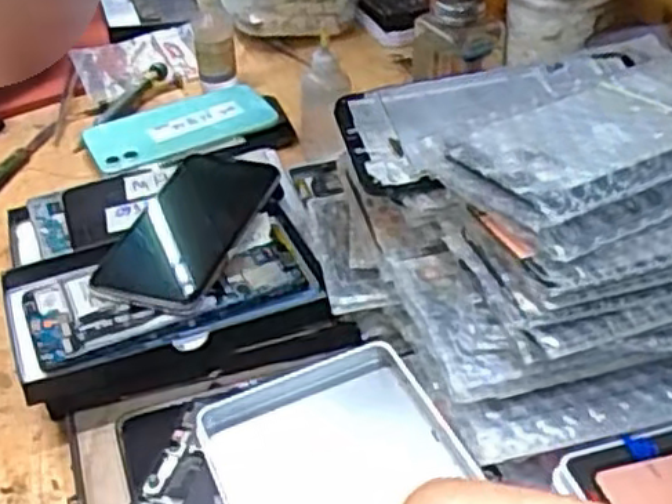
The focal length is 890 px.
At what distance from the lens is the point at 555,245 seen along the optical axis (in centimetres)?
34.3

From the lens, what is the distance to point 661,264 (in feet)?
1.155

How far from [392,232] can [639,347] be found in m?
0.132

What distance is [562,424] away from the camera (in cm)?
38.2

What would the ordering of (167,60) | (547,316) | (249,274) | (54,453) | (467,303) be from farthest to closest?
1. (167,60)
2. (249,274)
3. (54,453)
4. (467,303)
5. (547,316)

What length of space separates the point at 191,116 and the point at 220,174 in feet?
0.417

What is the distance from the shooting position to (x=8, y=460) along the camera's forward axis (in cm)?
45.1

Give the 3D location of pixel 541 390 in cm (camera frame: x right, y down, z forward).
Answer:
(8.4, 5.7, 38.4)

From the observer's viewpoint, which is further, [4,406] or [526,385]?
[4,406]

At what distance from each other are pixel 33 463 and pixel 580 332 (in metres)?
0.279

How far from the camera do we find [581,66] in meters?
0.463

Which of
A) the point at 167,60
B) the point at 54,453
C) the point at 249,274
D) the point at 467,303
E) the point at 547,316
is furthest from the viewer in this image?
the point at 167,60

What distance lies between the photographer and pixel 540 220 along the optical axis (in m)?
0.336

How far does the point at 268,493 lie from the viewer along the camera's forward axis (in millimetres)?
555

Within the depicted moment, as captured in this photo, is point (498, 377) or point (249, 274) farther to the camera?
point (249, 274)

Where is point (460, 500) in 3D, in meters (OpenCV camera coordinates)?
(0.033, 0.066, 0.245)

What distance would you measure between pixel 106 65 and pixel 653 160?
0.548 meters

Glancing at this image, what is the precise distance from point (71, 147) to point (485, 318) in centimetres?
42.1

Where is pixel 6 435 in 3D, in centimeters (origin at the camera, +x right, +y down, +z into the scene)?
(-17.7, 9.9, 46.4)

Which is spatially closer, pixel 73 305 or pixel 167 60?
pixel 73 305

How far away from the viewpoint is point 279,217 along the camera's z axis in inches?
21.93

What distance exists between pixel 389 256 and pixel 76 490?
19.7 centimetres

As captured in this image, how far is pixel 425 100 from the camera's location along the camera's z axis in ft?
1.495
